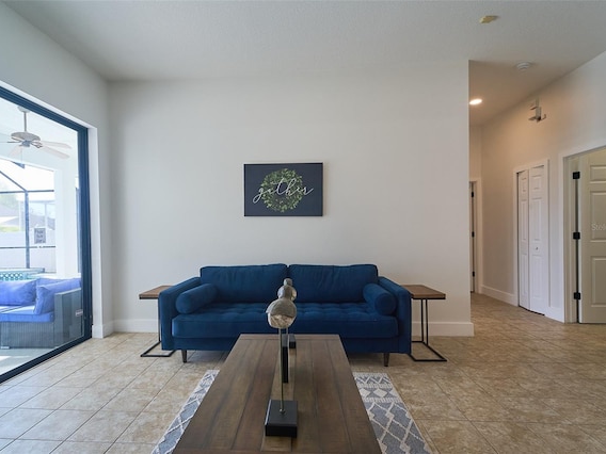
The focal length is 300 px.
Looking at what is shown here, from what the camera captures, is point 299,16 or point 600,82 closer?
point 299,16

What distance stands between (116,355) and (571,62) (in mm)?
5760

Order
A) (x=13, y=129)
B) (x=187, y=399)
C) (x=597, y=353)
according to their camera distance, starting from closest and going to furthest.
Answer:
(x=187, y=399), (x=13, y=129), (x=597, y=353)

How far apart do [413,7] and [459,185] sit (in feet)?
6.02

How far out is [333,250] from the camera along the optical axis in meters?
3.52

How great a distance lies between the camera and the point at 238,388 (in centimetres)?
145

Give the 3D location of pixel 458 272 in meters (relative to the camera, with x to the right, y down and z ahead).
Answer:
(1.72, 0.51, 3.48)

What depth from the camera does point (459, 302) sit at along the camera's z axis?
3473 millimetres

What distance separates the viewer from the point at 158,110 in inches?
140

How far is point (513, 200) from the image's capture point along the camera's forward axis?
4.81 meters

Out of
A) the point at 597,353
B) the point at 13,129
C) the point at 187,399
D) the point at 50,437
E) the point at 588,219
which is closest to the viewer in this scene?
the point at 50,437

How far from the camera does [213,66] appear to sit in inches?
129

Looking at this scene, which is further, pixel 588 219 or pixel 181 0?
pixel 588 219

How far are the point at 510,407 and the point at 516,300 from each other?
10.6ft

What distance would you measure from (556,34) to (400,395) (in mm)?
3559

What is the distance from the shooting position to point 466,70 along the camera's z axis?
3.43 m

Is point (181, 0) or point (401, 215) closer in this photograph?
point (181, 0)

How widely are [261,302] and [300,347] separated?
1.26 meters

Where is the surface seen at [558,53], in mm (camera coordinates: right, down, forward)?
(2697, -1839, 3358)

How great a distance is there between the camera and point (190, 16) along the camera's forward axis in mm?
2525

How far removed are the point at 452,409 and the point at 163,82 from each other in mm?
4232

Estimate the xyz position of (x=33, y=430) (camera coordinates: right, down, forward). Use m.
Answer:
(-1.64, 1.23, 1.76)

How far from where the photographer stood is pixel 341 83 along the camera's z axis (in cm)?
350
